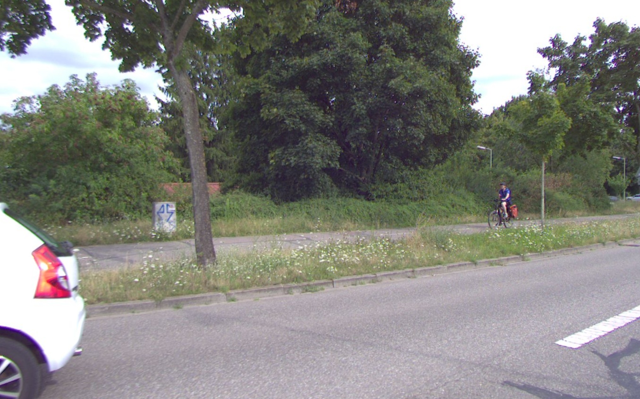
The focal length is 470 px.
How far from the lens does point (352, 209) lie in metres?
18.2

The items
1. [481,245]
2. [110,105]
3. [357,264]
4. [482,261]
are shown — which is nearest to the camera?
[357,264]

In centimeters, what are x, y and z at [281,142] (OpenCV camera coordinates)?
(-153, -214, 1820)

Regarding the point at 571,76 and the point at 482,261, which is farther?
the point at 571,76

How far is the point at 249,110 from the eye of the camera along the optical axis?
20529mm

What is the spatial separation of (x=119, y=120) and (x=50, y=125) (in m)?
2.11

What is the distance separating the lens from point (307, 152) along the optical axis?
17.0 meters

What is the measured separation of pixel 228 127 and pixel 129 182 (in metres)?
7.55

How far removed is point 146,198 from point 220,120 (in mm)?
6718

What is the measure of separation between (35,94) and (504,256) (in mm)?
14328

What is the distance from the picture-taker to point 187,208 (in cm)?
1525

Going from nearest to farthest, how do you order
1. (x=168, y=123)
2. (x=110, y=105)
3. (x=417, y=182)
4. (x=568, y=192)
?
1. (x=110, y=105)
2. (x=417, y=182)
3. (x=568, y=192)
4. (x=168, y=123)

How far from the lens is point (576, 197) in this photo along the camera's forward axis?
31.5 meters

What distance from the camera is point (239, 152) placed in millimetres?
19657

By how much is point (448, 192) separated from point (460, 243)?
10541 millimetres

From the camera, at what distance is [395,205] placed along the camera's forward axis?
1964 centimetres

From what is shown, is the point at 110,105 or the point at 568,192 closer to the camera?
the point at 110,105

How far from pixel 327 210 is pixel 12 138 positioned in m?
10.5

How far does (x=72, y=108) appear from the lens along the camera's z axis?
44.9 ft

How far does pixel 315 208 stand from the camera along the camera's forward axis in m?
16.8

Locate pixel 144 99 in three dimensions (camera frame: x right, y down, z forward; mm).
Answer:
(-5801, -3190, 15281)

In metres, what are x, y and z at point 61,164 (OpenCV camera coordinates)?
(-7.60, -1.00, 13.58)

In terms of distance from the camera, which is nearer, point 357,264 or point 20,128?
point 357,264
